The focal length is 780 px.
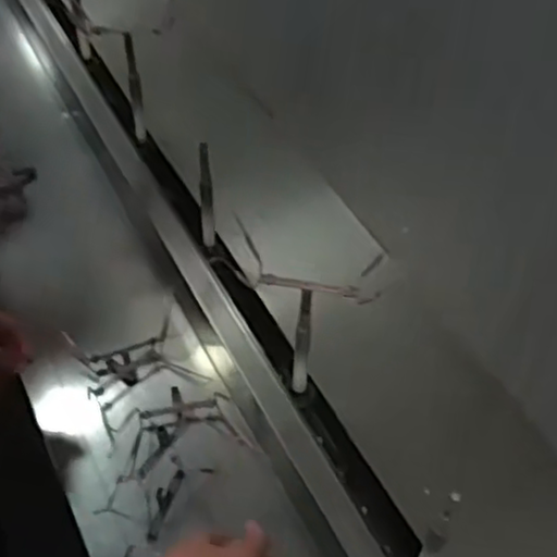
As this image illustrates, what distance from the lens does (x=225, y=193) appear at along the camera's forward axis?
1.262m

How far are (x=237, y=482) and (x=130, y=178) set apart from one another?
539mm

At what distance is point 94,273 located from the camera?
168.9 centimetres

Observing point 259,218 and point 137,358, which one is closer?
point 137,358

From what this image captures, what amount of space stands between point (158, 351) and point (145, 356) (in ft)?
0.062

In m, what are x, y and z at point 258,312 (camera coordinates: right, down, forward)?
(-0.027, 0.045, 1.013)

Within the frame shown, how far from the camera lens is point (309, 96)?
3.979ft

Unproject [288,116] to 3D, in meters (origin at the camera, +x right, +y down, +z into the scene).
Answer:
(0.014, -0.250, 1.233)

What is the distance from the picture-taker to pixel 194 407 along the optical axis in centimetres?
100.0

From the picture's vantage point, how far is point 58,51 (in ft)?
5.023

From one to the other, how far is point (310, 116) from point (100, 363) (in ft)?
1.623

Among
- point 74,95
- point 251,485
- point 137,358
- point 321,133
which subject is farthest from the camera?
point 74,95

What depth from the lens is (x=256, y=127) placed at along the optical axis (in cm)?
125.9

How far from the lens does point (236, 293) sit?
1.049 m

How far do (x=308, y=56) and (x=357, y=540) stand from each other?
730 mm

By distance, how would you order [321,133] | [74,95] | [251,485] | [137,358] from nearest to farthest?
[251,485] → [137,358] → [321,133] → [74,95]

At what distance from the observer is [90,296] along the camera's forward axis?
1.707 metres

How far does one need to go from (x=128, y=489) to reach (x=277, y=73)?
2.242ft

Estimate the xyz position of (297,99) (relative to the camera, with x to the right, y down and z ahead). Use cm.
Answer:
(2.7, -27.5, 122.4)

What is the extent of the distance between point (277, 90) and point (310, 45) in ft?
0.282

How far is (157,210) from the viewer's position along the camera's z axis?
1.230 metres

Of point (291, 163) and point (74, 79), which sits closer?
point (291, 163)

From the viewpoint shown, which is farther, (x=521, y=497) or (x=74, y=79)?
(x=74, y=79)
